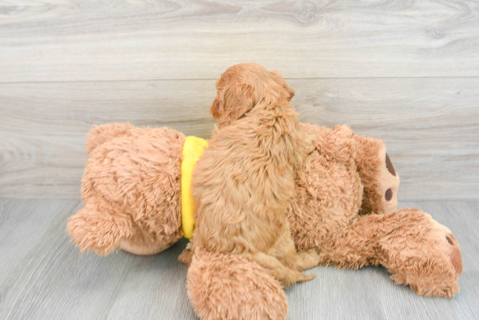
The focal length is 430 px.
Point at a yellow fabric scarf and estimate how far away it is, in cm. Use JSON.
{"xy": [186, 177], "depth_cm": 56.3}
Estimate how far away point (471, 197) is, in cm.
78.6
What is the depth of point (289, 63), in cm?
68.5
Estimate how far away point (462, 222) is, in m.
0.734
